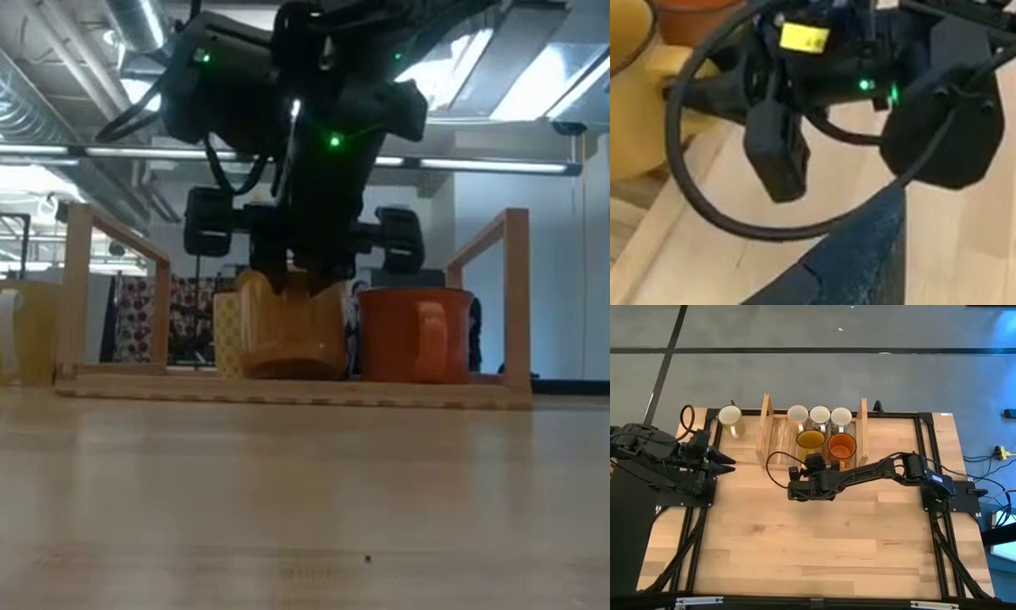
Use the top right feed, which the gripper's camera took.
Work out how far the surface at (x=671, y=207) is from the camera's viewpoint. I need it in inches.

18.7 inches

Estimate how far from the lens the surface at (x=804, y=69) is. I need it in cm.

37.3 centimetres

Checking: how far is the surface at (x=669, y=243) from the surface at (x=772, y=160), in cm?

16.6 centimetres

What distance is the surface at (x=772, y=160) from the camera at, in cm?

34.1 centimetres

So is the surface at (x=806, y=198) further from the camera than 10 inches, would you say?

yes

